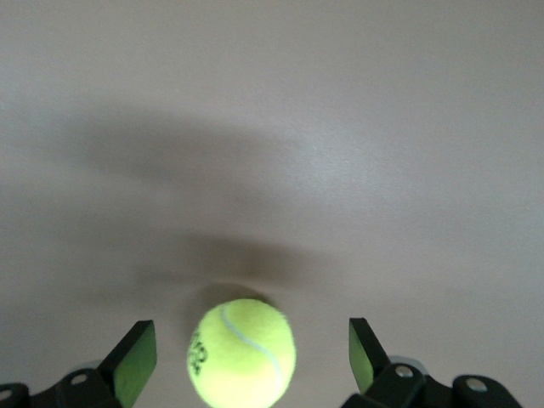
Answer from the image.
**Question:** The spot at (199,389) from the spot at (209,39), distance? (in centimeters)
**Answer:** 21.6 cm

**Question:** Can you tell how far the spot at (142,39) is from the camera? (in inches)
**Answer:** 8.2 in

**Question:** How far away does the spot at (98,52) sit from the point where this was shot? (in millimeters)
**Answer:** 208 mm

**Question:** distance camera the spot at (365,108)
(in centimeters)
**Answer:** 22.3 cm

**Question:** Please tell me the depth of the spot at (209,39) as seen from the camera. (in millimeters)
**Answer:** 211 mm

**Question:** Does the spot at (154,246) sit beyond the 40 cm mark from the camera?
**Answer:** no

